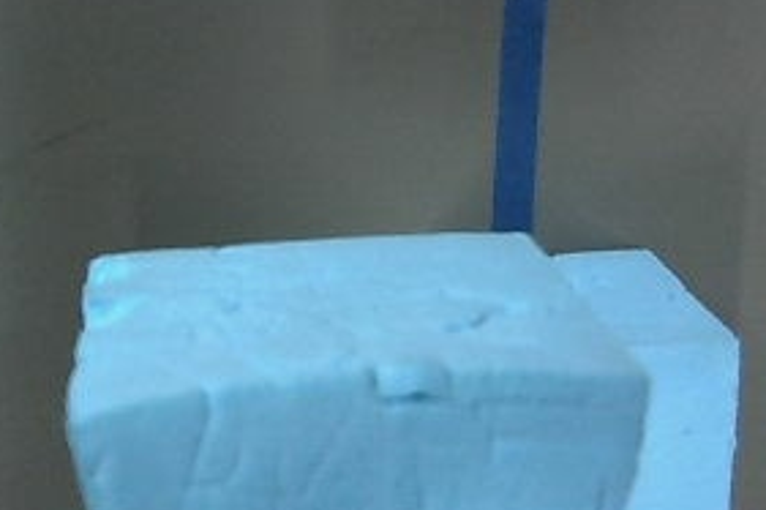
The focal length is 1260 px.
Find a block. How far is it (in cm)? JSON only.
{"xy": [355, 454], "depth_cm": 13.0}
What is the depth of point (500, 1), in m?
0.287
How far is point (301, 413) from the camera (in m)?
0.129
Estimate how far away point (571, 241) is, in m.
0.300
